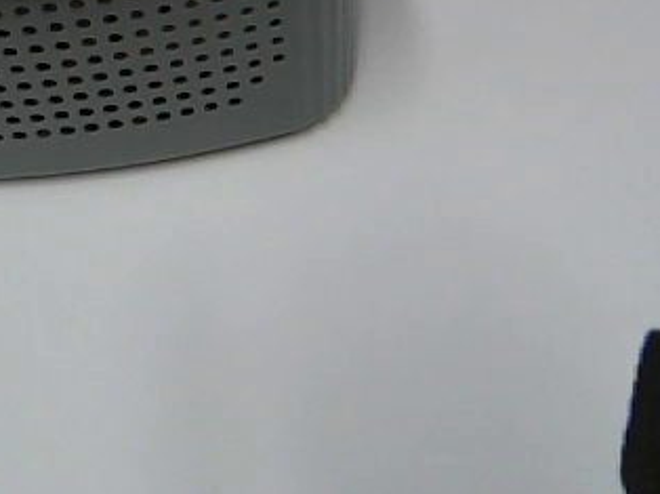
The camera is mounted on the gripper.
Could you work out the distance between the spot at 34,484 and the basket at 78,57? 15.9 cm
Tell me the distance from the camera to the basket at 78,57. 38.8 cm
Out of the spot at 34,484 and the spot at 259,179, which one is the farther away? the spot at 259,179
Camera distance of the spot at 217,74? 41.3 cm
